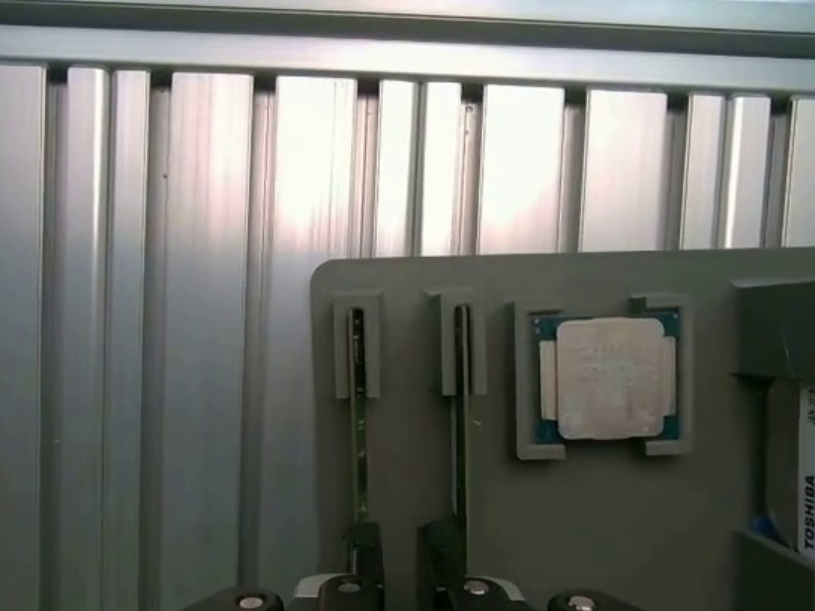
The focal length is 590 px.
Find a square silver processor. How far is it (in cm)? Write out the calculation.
Position in the image: (608, 370)
Edges: (541, 378), (674, 378)
Span in the image = 674 - 541 = 133 px
Real span ≈ 4.8 cm
Distance = focal length × real span / span in the image = 590 × 4.8 / 133 = 21.3 cm
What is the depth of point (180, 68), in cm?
22.8
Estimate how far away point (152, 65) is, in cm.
22.6
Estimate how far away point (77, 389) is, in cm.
23.1
